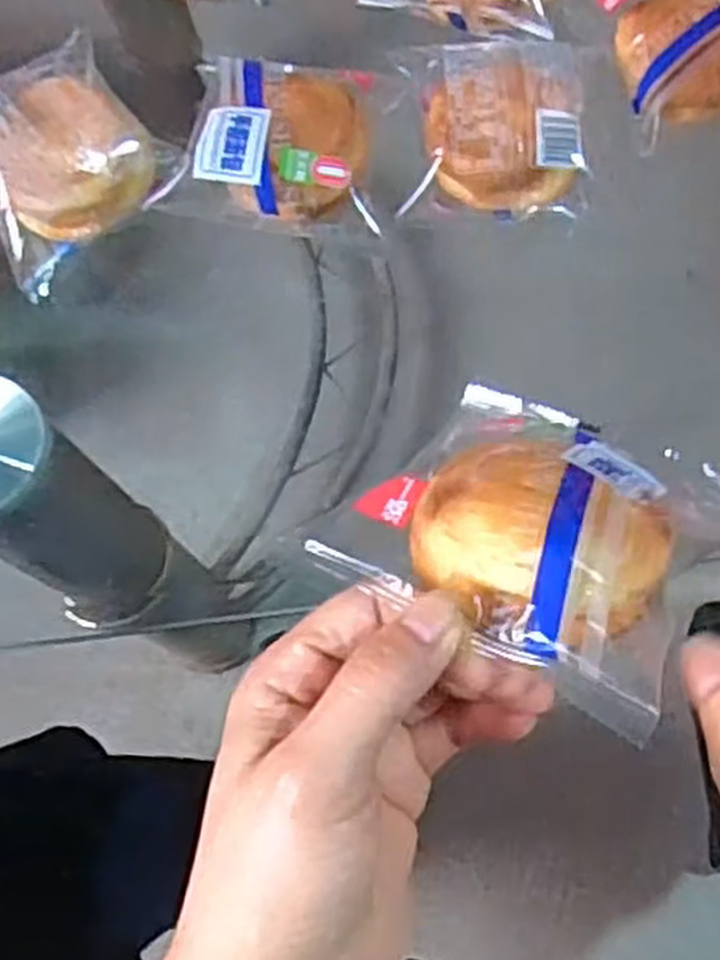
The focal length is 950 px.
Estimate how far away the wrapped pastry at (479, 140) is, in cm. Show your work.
Opposite edges: (394, 62), (579, 62)
Real size ≈ 9.4 cm
Size in the image = 579 − 394 = 185 px
Distance = focal length × real size / size in the image = 950 × 9.4 / 185 = 48.3 cm
